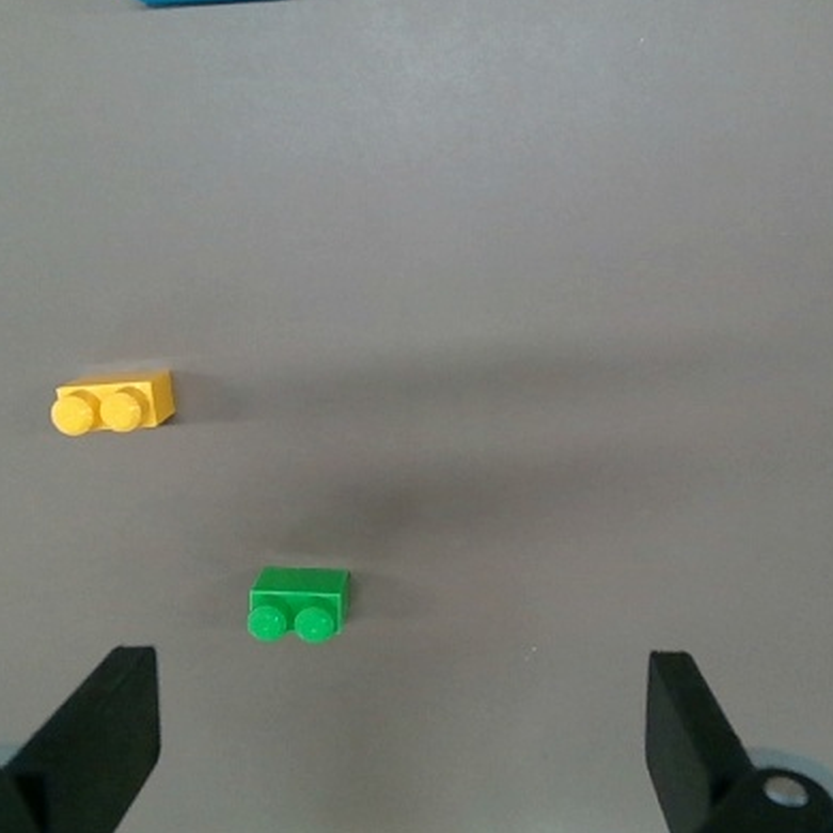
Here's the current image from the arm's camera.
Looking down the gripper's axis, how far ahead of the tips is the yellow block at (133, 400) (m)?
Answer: 0.364 m
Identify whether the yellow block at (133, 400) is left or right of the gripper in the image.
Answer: left
